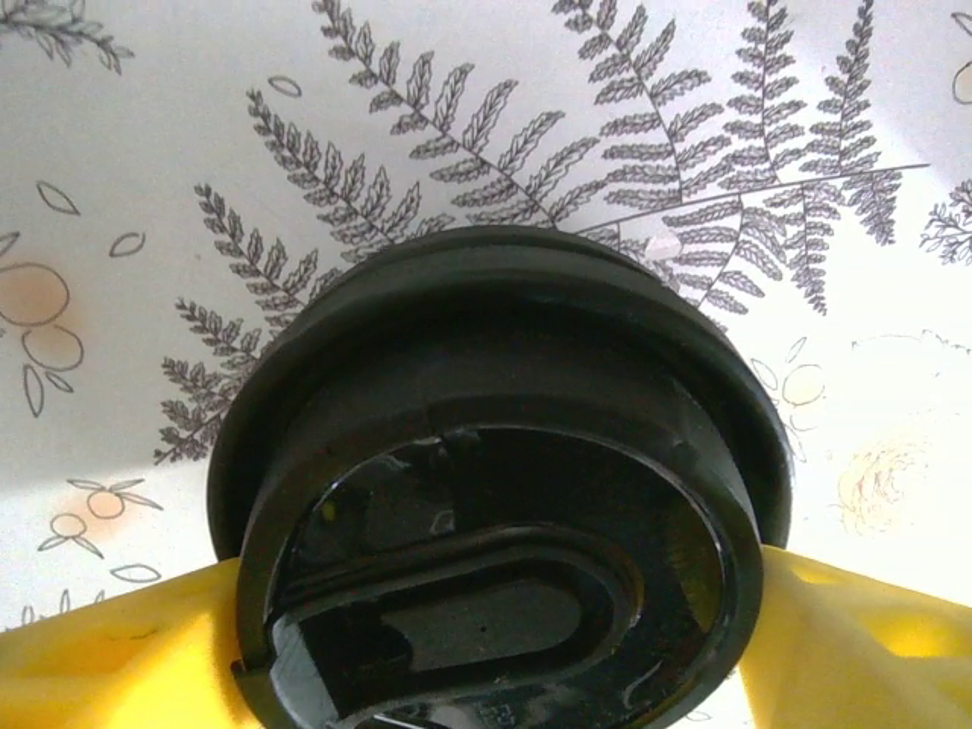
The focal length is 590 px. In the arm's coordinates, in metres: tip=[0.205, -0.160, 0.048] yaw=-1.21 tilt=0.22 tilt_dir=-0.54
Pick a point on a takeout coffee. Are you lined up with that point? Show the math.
Takeout coffee: at (501, 501)
Spot straight below the gripper: (502, 581)
Offset right in the picture: about -0.002 m
Offset up in the picture: about 0.022 m
Picture right, in the arm's axes = (cos(yaw), sin(yaw)) = (cos(-1.21), sin(-1.21)) = (0.353, -0.936)
Picture up, in the arm's axes = (-sin(yaw), cos(yaw)) = (0.936, 0.353)
Move = offset right * picture right + offset up * picture up = -0.002 * (0.353, -0.936) + 0.022 * (0.936, 0.353) = (0.020, 0.010) m
Target = tip + move = (0.205, -0.160) + (0.020, 0.010) = (0.225, -0.150) m
Length of the move = sqrt(0.020^2 + 0.010^2) = 0.022 m
Lined up (within 0.02 m)? 0.022 >= 0.02, so no
